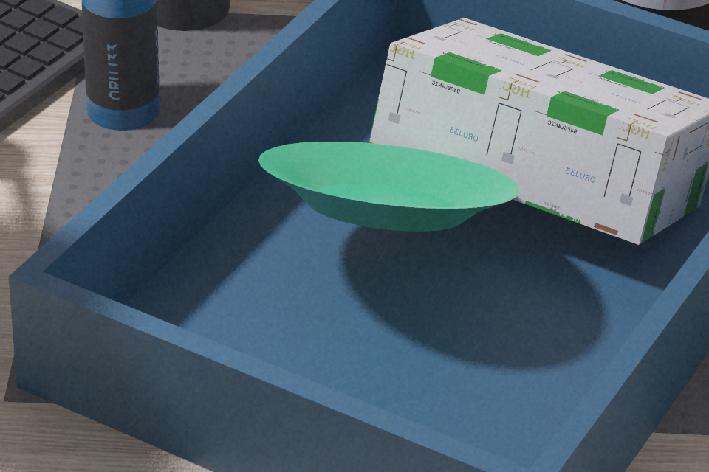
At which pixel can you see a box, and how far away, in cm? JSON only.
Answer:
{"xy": [549, 125], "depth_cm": 132.4}

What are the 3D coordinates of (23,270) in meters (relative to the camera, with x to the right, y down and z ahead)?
(-0.168, 0.017, 1.223)

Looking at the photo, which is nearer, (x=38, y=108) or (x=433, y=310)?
(x=433, y=310)

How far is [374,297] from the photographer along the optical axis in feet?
4.356

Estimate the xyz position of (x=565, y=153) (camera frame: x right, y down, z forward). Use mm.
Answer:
(116, -46, 1324)

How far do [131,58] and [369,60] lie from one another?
16.3cm

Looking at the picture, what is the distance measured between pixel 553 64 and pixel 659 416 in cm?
23.6

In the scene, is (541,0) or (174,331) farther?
(541,0)

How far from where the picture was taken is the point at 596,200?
4.336ft

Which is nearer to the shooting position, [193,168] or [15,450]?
[15,450]

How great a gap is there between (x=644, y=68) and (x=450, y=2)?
0.429 feet

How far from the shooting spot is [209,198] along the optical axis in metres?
1.365

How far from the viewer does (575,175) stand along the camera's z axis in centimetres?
132.4

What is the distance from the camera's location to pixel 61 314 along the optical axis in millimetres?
1214

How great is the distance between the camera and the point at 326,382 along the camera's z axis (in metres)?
1.271

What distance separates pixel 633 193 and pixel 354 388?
18.8 cm

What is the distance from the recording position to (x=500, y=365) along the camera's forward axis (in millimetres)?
1286

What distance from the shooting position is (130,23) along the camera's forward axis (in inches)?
55.22
